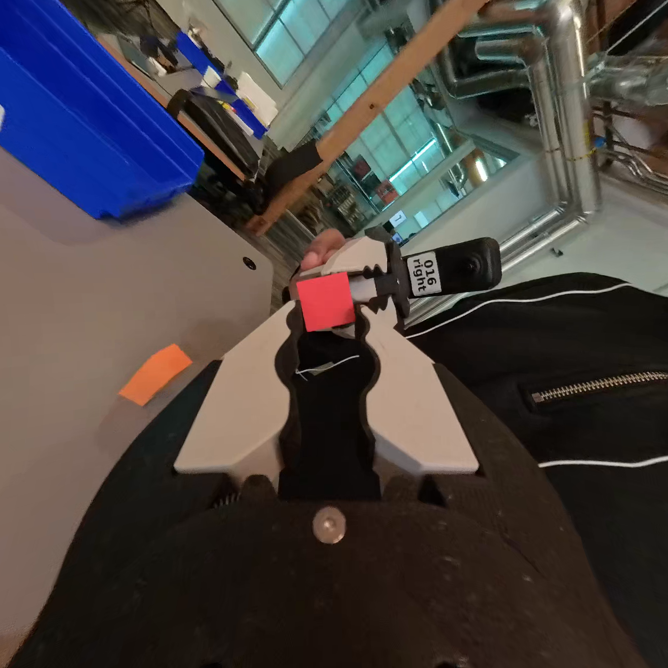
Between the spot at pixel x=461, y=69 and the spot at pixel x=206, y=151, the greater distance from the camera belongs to the spot at pixel x=461, y=69.
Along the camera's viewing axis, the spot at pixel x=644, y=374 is twenty centimetres out.
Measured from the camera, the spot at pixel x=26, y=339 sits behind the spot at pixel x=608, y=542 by nine centimetres.
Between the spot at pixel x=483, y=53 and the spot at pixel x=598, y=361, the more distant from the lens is the spot at pixel x=483, y=53.
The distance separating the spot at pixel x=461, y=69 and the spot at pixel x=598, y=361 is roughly four hundred thirty-six centimetres.
